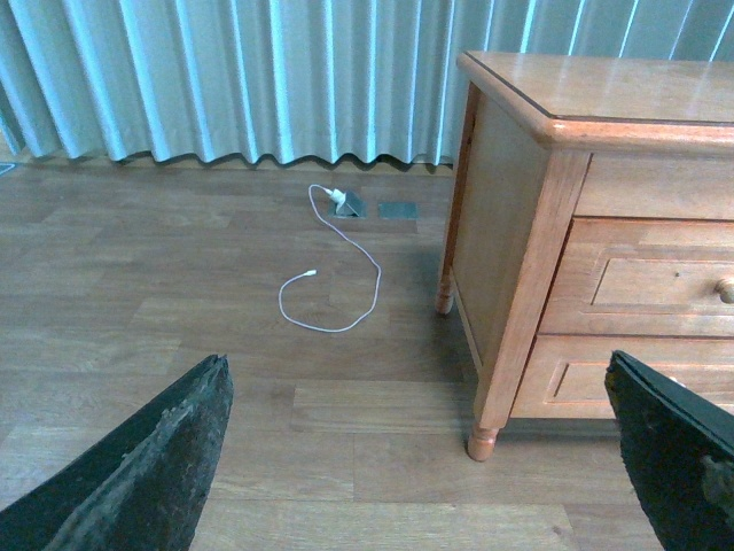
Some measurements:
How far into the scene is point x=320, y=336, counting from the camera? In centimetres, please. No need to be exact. 93
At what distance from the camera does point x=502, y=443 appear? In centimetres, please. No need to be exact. 72
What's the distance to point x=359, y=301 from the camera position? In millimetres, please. 1033
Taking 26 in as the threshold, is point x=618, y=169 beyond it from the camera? no
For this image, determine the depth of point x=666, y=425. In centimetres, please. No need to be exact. 8
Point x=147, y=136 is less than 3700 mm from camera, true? yes
